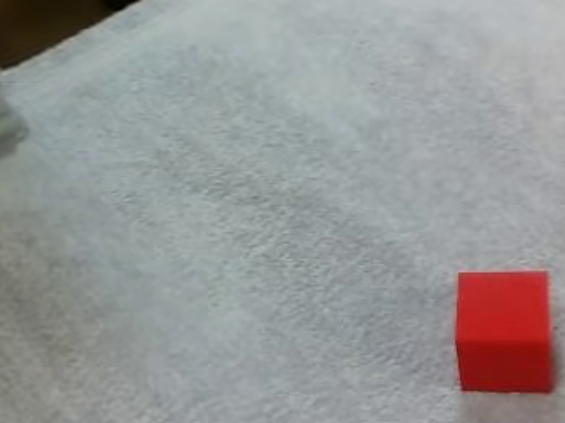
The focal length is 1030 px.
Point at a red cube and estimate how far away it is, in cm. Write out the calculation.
Location: (503, 308)
Opposite edges: (504, 273), (504, 391)
Size in the image = 391 - 273 = 118 px
True size ≈ 5.2 cm
Distance from the camera = focal length × true size / size in the image = 1030 × 5.2 / 118 = 45.4 cm
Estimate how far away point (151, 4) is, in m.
0.711
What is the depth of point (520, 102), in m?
0.575
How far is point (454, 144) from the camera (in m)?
0.563
